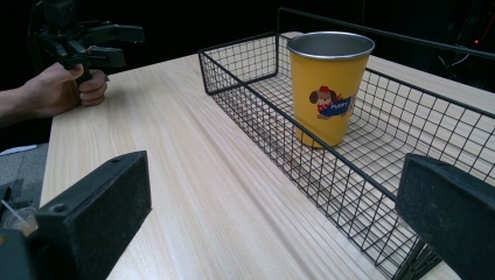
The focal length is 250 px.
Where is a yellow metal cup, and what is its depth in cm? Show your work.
Position in the image: (329, 86)
Opposite edges: (291, 72), (357, 94)
Span in pixels = √((357 - 291)² + (94 - 72)²) = 70 px
True span ≈ 7.0 cm
Distance = focal length · true span / span in pixels = 250 · 7.0 / 70 = 25.0 cm
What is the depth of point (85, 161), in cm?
31.7
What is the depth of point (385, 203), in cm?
23.4
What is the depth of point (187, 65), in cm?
56.0
